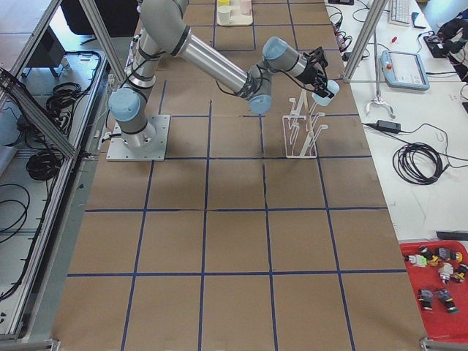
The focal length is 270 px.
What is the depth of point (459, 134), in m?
1.320
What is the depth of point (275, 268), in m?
0.951
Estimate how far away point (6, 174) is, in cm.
188.2
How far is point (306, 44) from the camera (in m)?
1.560
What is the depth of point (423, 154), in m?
1.259
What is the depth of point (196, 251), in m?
0.983
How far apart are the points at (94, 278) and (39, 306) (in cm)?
107.7
